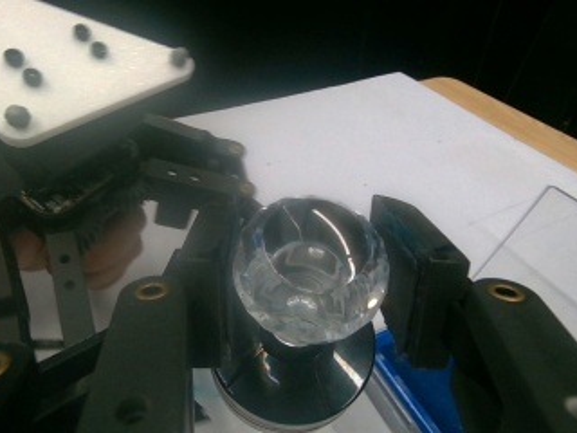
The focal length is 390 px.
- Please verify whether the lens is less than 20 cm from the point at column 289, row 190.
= No.
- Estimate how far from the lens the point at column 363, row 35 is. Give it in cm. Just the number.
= 123.5
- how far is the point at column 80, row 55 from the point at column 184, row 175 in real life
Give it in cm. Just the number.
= 6.3
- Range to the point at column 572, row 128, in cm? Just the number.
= 160.7
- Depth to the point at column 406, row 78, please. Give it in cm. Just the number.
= 55.0
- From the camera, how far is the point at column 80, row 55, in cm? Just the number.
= 12.0
